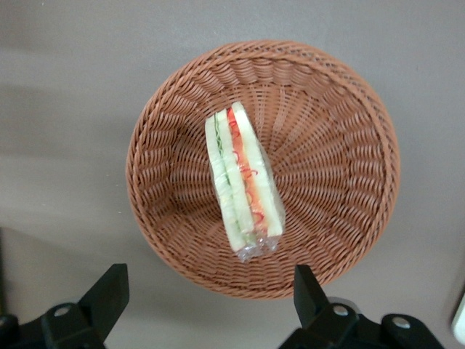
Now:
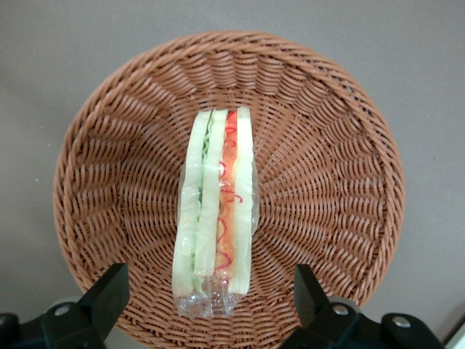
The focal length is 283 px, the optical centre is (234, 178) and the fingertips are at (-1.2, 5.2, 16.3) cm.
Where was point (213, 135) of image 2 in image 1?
[222, 133]
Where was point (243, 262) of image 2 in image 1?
[271, 214]
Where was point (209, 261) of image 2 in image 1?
[247, 221]
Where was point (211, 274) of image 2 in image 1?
[251, 229]
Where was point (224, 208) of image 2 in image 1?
[247, 182]
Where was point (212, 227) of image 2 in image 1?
[242, 198]
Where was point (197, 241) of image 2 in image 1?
[236, 211]
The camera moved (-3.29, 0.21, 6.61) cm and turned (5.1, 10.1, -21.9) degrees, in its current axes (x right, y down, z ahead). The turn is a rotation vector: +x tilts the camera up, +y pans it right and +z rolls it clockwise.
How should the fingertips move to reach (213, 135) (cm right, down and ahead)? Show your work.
Same point in image 1: (222, 133)
Lens distortion: small
With the camera's turn undone = (222, 133) rotated by (-5.1, -10.1, 21.9) degrees = (186, 147)
Disparity in x = 186 - 213 = -27 px
Pixels from centre = 186 - 234 = -48 px
Depth = (focal length * move right - pixels from centre * move ahead) / disparity = (283 * (-3.29) - (-48) * 6.61) / (-27) = (-931.07 - (-317.28)) / (-27) = -613.79 / (-27) = 22.7 cm
Right of the camera = (x - centre x) * depth / focal length = (213 - 234) * 22.7 / 283 = -1.7 cm
Down from the camera = (y - centre y) * depth / focal length = (135 - 178) * 22.7 / 283 = -3.4 cm
From the fingertips = (right, down, depth) - fingertips = (-1.7, -3.4, 22.7) - (-1.2, 5.2, 16.3) = (-0.5, -8.6, 6.4) cm
Between the fingers? no
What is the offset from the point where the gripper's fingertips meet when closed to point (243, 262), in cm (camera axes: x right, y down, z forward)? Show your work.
Same point in image 1: (271, 214)
Lens distortion: small
With the camera's turn undone = (271, 214) rotated by (-5.1, -10.1, 21.9) degrees = (201, 241)
Disparity in x = 201 - 243 = -42 px
Pixels from centre = 201 - 234 = -33 px
Depth = (focal length * move right - pixels from centre * move ahead) / disparity = (283 * (-3.29) - (-33) * 6.61) / (-42) = (-931.07 - (-218.13)) / (-42) = -712.94 / (-42) = 17.0 cm
Right of the camera = (x - centre x) * depth / focal length = (243 - 234) * 17.0 / 283 = 0.5 cm
Down from the camera = (y - centre y) * depth / focal length = (262 - 178) * 17.0 / 283 = 5.0 cm
From the fingertips = (right, down, depth) - fingertips = (0.5, 5.0, 17.0) - (-1.2, 5.2, 16.3) = (1.7, -0.2, 0.7) cm
Between the fingers? maybe
